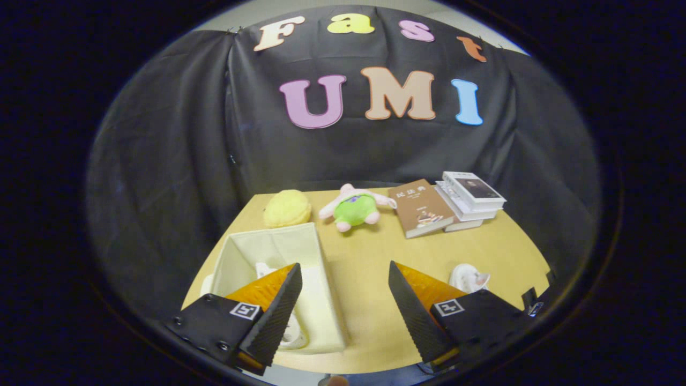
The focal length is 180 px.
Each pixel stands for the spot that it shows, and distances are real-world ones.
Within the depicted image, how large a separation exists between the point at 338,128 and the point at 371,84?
1.003ft

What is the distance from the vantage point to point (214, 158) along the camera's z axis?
71.0cm

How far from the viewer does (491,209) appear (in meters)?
0.471

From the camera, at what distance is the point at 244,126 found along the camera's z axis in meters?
0.752

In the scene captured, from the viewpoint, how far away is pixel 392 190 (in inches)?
27.85

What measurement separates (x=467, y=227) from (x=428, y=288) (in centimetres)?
55.1

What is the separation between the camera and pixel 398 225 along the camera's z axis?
55.4 cm

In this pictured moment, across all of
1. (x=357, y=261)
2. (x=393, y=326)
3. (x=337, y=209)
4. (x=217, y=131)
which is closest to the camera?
(x=393, y=326)

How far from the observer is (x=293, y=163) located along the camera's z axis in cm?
90.8

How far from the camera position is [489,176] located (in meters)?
0.811

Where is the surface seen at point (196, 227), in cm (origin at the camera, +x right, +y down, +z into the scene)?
(-74.1, 15.7, 62.3)

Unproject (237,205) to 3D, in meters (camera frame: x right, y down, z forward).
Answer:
(-0.667, 0.040, 0.932)

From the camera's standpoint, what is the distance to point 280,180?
0.968 metres

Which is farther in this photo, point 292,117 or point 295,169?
point 295,169

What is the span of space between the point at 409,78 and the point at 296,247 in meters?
0.911

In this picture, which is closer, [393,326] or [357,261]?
[393,326]

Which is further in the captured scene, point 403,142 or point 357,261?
point 403,142

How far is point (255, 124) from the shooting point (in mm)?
758

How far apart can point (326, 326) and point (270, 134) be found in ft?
3.086

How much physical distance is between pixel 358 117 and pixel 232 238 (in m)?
0.765

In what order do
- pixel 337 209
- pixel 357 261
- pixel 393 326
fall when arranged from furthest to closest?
1. pixel 337 209
2. pixel 357 261
3. pixel 393 326

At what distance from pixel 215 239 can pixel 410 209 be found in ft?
3.271

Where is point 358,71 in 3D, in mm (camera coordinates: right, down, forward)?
(57, -686, 599)
